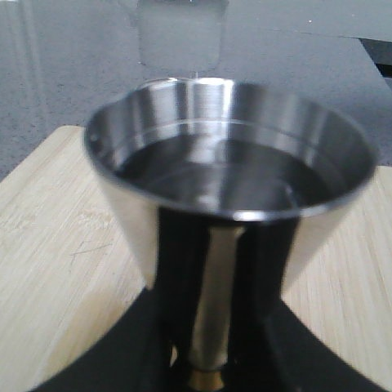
the spot at pixel 18,348 depth from viewpoint	0.159 metres
range delta the spot at pixel 9,103 minus the jigger at 229,187	0.290 metres
lens-to-spot at pixel 111,252 distance	0.202 metres
the spot at pixel 100,210 distance from lens	0.227 metres
shallower of the spot at pixel 2,140 and the spot at pixel 314,357	The spot at pixel 314,357
